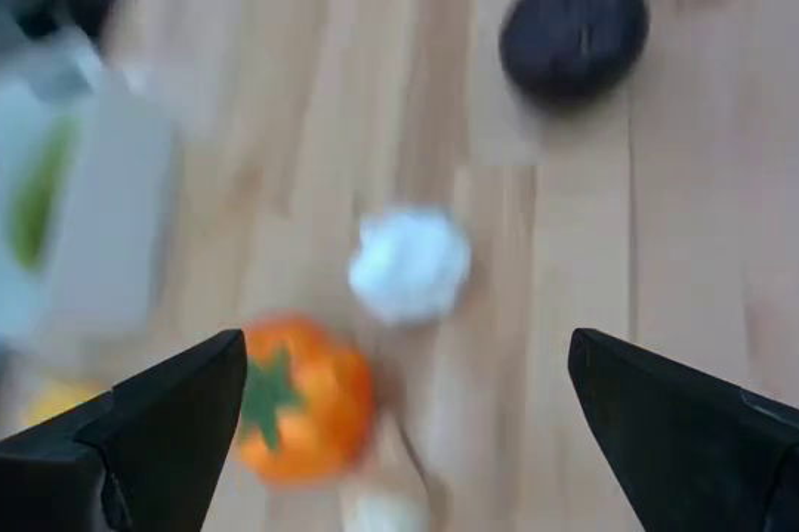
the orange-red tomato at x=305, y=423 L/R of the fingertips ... left
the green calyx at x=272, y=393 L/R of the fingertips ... left
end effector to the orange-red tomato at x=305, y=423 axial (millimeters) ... 70
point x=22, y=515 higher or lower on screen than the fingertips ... lower
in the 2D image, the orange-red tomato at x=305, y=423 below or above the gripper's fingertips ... below
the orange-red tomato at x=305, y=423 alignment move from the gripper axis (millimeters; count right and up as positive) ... [-35, -73]
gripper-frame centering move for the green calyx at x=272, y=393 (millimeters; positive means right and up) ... [-50, -65]
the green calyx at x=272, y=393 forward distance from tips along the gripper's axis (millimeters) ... 80
